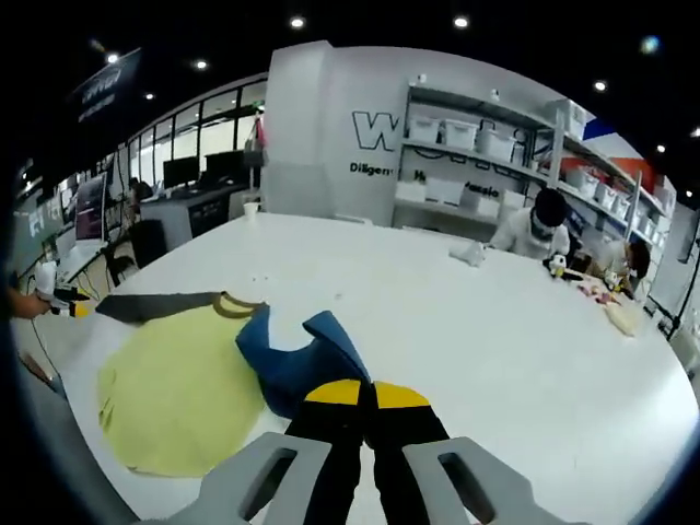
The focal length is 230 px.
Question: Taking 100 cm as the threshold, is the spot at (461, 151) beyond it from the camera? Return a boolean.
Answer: True

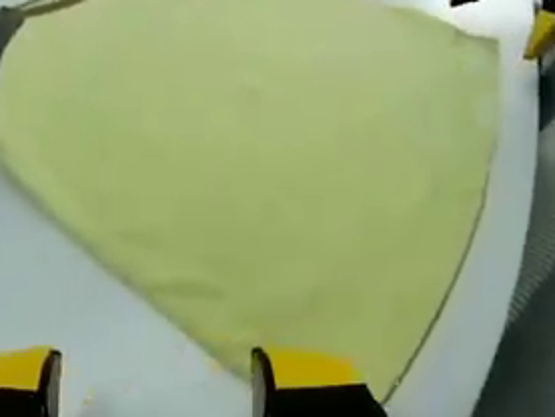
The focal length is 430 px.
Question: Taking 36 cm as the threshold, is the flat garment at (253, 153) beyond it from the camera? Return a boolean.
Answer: False

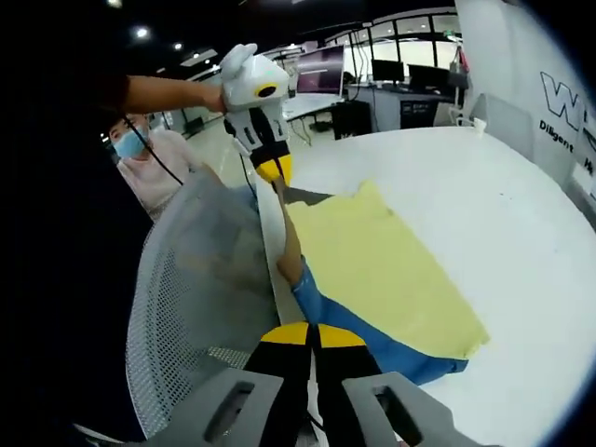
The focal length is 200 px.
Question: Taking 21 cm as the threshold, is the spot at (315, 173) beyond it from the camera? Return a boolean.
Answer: True

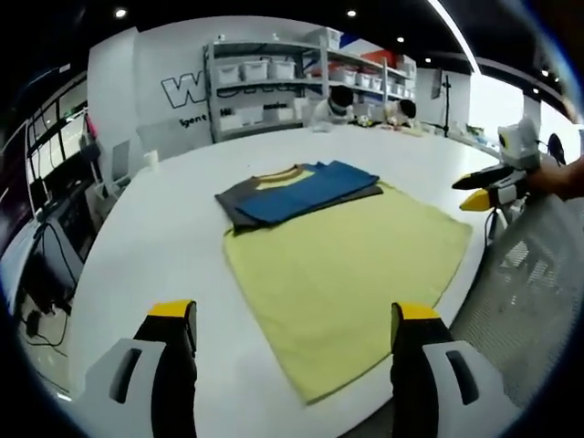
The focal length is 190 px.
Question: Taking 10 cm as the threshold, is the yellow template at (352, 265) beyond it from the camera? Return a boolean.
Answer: True

